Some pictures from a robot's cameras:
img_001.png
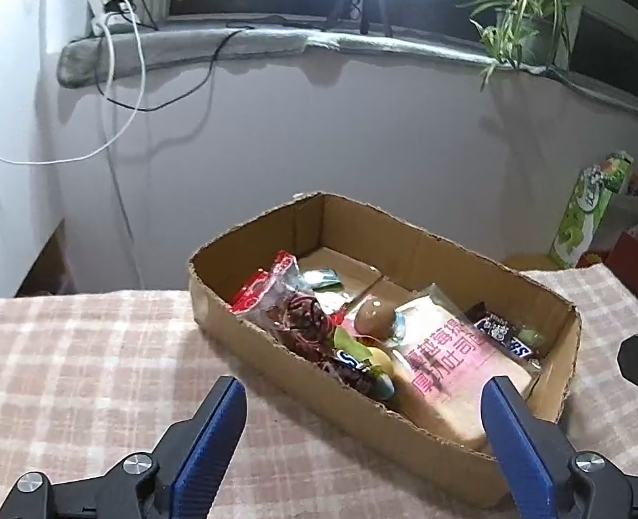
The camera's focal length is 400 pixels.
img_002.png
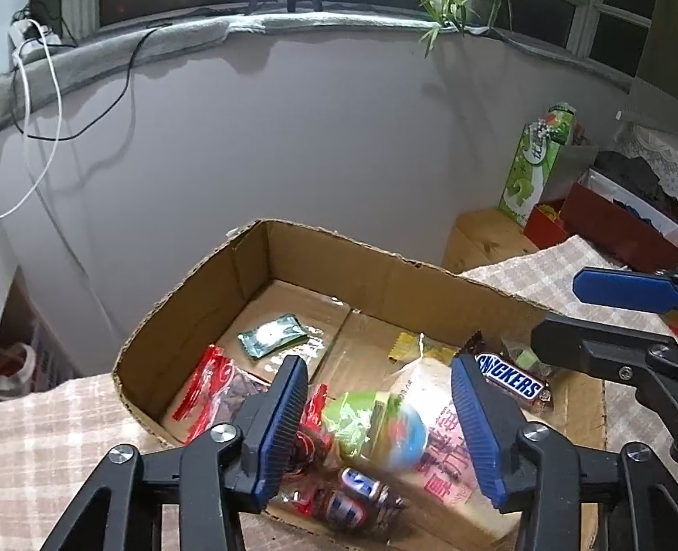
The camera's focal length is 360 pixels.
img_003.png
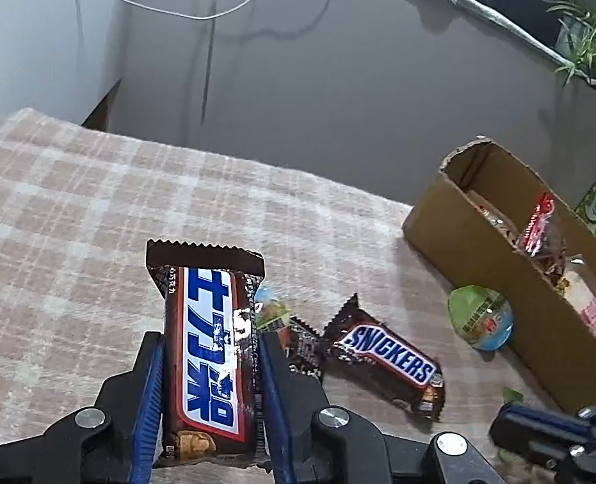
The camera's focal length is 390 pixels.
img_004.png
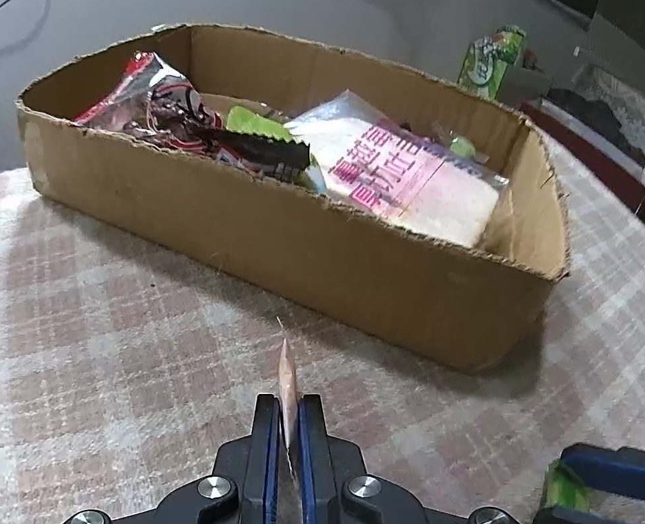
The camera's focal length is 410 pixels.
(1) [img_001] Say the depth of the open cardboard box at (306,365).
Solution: It's roughly 21.0 cm from the lens.
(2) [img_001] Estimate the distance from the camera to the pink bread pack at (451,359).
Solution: About 23.9 cm from the camera.
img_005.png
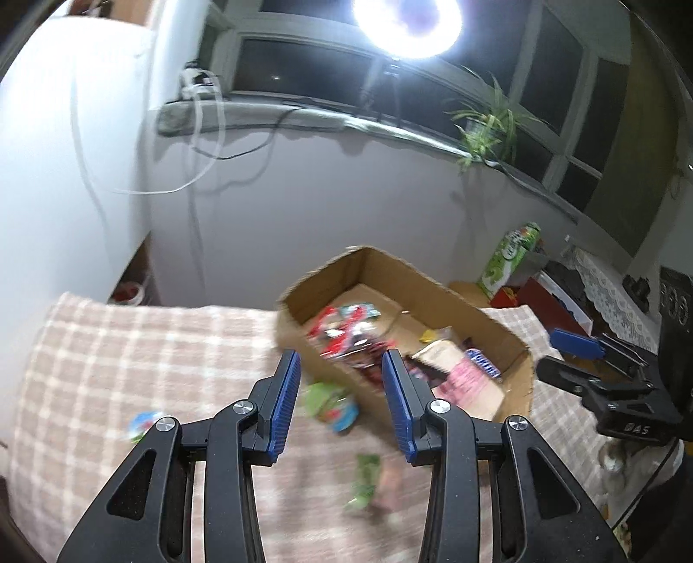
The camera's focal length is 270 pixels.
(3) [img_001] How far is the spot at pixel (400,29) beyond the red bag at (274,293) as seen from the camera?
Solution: It's 99.7 cm farther away.
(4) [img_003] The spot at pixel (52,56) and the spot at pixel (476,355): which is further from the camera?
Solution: Probably the spot at pixel (52,56).
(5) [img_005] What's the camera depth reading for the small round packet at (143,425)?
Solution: About 16.0 cm from the camera.
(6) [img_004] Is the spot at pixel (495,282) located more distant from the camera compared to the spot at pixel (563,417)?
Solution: No.
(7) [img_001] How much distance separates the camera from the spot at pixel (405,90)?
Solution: About 64.7 cm.
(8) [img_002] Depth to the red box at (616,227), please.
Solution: Estimated at 59.4 cm.
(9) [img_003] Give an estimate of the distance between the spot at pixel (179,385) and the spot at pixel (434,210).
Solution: roughly 22.3 cm
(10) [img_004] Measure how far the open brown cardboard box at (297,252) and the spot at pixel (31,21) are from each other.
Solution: They're about 58.0 cm apart.
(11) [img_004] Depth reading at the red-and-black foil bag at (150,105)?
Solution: It's roughly 14.0 cm from the lens.
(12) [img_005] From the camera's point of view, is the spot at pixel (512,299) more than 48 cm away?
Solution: Yes.
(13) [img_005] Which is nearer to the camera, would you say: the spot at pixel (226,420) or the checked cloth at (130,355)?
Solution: Pretty sure it's the spot at pixel (226,420).
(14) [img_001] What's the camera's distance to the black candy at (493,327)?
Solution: Its depth is about 27.3 cm.
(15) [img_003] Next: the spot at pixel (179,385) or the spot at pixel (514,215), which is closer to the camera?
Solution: The nearer one is the spot at pixel (179,385).
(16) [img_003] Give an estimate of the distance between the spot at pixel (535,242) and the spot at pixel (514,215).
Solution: About 16.9 cm apart.
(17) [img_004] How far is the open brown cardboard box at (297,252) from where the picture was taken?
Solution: Maybe 14.3 cm.
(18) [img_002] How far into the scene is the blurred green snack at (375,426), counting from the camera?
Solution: Around 16.2 cm.
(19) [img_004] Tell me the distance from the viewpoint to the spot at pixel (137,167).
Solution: Looks like 13.8 cm.
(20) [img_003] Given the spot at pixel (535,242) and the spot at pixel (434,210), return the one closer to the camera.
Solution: Pretty sure it's the spot at pixel (535,242).
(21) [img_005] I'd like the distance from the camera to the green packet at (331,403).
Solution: Depth: 21.6 cm.
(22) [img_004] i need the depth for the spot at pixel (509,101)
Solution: The camera is 78.9 cm from the spot at pixel (509,101).
